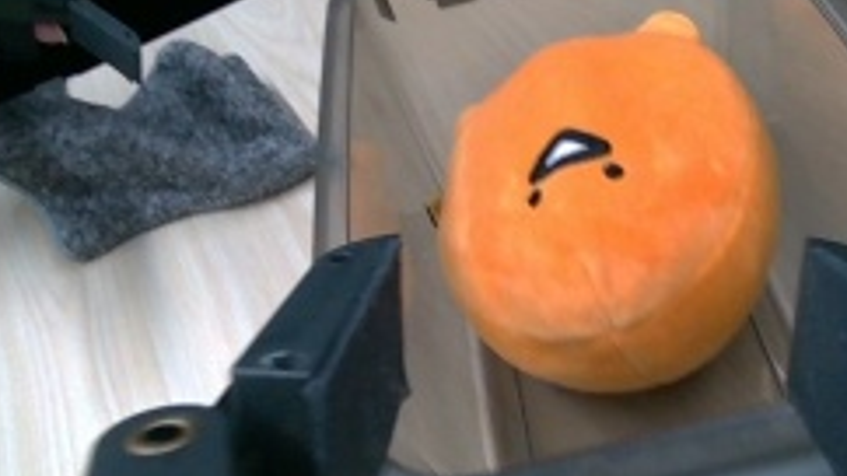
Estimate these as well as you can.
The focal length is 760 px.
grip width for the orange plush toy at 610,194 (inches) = 4.5
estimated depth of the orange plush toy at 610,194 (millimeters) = 228
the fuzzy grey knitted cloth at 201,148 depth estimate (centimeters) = 39.7
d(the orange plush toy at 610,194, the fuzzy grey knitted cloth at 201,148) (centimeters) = 26.0
